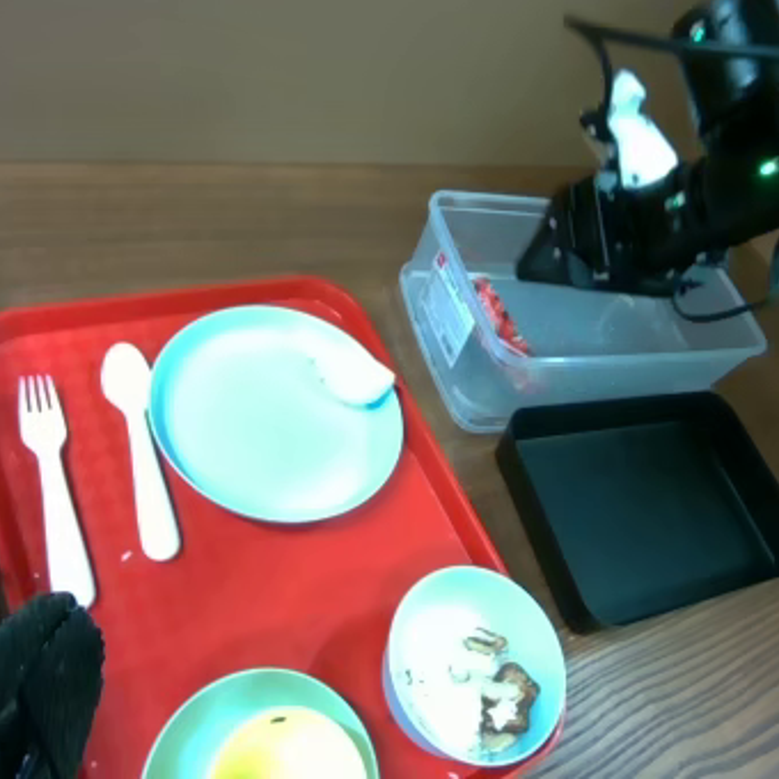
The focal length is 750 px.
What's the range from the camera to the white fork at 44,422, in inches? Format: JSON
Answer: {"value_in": 18}
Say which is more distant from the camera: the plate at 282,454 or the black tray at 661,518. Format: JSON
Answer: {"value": "black tray"}
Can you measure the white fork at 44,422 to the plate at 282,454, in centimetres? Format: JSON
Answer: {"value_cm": 15}
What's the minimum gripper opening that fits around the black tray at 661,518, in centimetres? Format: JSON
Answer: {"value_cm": 18}
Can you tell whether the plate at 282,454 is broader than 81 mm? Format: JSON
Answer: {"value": true}
